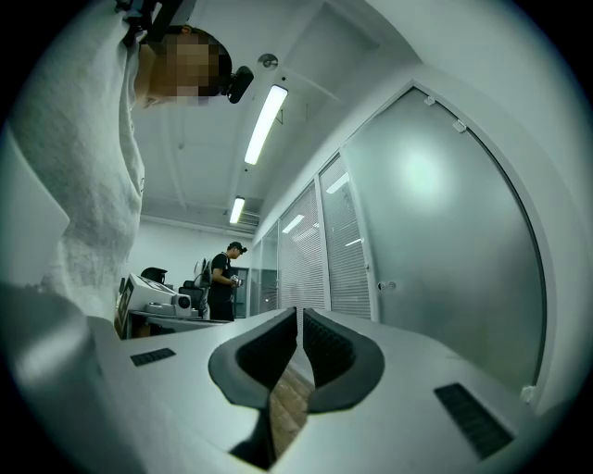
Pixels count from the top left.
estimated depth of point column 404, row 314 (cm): 57
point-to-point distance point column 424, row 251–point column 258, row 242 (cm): 387
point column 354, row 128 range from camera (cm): 106
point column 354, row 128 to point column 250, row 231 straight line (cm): 439
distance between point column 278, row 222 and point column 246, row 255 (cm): 282
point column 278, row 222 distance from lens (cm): 253
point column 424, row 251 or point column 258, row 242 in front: point column 424, row 251
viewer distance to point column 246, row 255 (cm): 477
